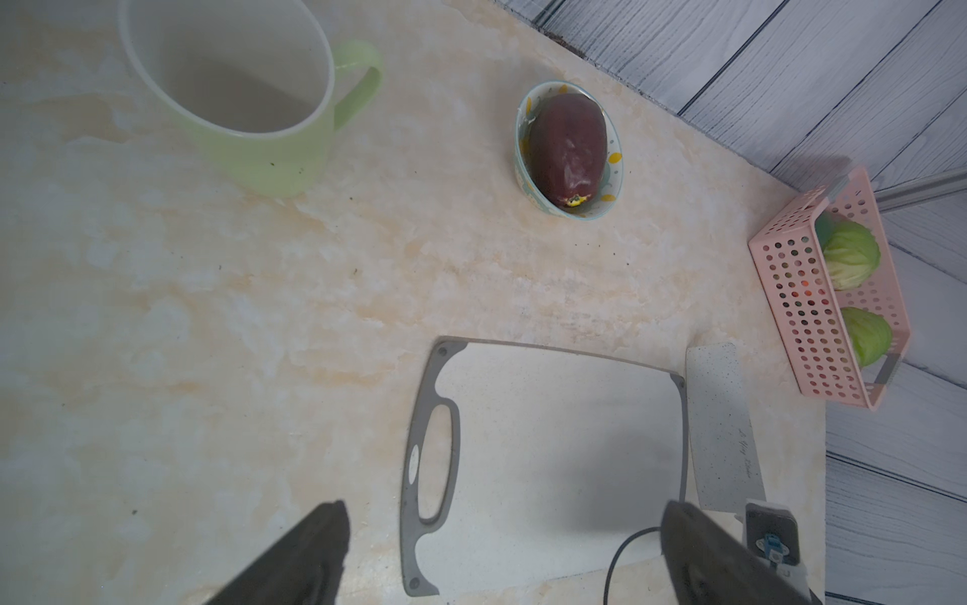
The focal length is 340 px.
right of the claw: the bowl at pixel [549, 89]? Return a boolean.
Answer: True
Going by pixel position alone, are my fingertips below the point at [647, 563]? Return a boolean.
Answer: False.
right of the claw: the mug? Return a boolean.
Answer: False
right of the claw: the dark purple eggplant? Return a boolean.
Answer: True
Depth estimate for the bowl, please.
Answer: 12.0 inches or so.
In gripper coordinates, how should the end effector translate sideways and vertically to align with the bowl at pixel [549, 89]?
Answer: The gripper should go 2.0 inches right and 4.7 inches up.
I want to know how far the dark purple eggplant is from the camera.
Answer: 11.2 inches or so.
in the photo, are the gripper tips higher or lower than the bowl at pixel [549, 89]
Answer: The gripper tips are lower in the photo.
